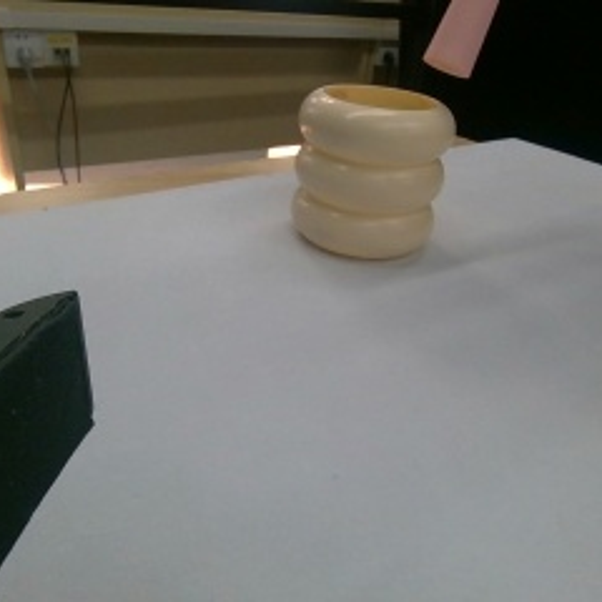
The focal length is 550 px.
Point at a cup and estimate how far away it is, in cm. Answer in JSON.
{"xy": [372, 171], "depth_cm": 34.2}
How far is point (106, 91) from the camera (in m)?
1.481
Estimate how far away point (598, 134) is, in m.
0.888
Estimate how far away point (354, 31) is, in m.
1.757
